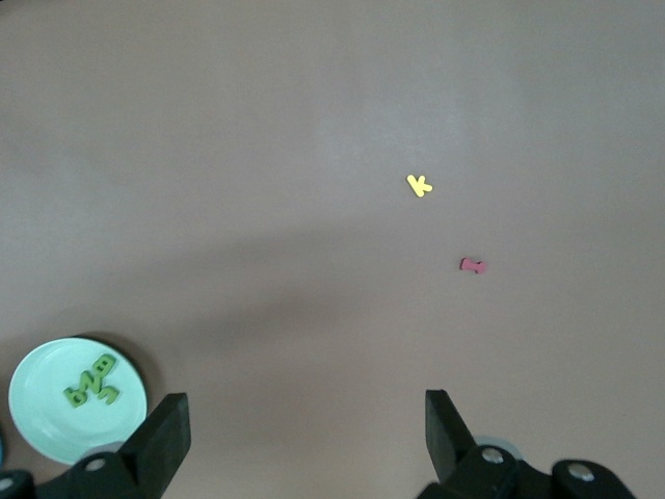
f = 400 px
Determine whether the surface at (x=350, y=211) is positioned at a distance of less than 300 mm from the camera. no
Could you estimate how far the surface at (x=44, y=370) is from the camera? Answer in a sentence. From the viewpoint of this photo, the surface at (x=44, y=370) is 590 mm away.
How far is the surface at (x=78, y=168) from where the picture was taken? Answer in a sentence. The scene depth at the surface at (x=78, y=168) is 554 mm.
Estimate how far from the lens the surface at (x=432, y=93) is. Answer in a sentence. The z-distance from the camera to the surface at (x=432, y=93) is 535 mm.
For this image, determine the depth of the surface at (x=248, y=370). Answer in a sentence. The camera sees the surface at (x=248, y=370) at a depth of 597 mm.
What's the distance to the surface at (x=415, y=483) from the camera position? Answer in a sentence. The surface at (x=415, y=483) sits 625 mm from the camera.
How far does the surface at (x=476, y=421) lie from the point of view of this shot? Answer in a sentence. The scene depth at the surface at (x=476, y=421) is 608 mm.
